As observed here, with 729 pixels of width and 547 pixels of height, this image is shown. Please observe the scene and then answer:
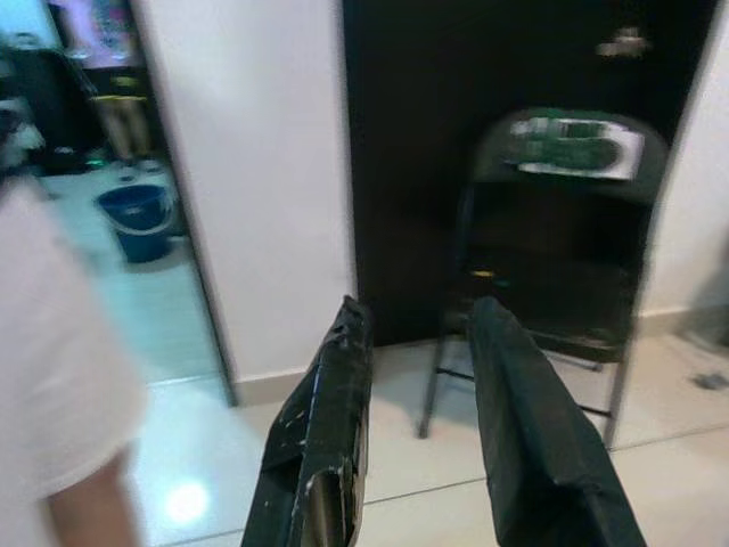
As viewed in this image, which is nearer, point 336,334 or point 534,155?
point 336,334

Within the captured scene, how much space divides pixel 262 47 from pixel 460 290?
0.61m

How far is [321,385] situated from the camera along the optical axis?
73 millimetres

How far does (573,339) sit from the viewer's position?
2.793 ft

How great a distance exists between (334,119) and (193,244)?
0.40 m

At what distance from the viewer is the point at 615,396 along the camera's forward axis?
3.181 feet

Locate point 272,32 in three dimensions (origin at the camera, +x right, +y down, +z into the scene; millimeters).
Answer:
(-175, -430, 834)

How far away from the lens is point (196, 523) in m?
0.94

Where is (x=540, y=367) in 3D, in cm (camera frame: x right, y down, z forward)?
(2.8, 1.6, 7.6)

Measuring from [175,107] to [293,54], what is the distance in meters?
0.24

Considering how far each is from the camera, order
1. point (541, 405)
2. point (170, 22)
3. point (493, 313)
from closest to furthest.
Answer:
point (541, 405)
point (493, 313)
point (170, 22)

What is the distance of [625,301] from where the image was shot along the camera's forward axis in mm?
954

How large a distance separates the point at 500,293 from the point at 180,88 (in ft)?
2.43

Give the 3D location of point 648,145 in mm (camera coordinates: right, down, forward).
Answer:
(583, -261, 963)

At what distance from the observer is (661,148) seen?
3.167 ft

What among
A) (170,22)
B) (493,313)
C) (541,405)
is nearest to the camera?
(541,405)

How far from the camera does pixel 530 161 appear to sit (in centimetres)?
103.1

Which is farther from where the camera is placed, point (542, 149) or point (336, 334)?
point (542, 149)

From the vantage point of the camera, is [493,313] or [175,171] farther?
[175,171]

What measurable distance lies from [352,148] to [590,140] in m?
0.51

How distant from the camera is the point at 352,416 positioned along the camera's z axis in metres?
0.07

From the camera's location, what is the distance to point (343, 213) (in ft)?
3.36

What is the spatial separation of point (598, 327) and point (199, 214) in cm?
81.9
